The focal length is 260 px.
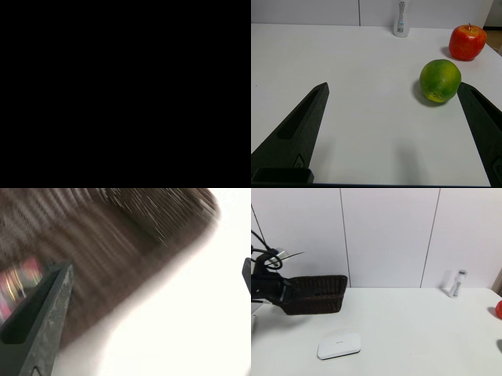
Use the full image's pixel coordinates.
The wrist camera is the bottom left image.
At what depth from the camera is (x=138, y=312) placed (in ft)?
1.015

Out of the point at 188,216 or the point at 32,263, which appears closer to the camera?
the point at 188,216

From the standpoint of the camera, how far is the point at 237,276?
1.015 feet

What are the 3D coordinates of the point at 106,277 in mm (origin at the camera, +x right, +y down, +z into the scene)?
(-23, -6, 319)

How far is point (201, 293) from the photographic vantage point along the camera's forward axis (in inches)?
12.12

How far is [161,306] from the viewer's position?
12.13 inches

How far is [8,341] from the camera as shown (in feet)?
0.256

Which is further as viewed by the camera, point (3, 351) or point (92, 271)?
point (92, 271)

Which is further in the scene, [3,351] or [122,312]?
[122,312]

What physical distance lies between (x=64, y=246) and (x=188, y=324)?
0.607ft

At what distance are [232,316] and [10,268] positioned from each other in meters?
0.282

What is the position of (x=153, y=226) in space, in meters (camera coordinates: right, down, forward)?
(0.035, -0.068, 0.307)

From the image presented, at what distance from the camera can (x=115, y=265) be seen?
0.322 metres

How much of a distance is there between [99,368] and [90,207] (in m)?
0.209

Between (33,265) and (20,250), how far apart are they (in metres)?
0.030

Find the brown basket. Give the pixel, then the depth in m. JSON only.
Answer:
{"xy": [75, 232], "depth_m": 0.342}

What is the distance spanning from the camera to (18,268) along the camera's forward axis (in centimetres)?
33.4

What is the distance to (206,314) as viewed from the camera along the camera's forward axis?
0.299m
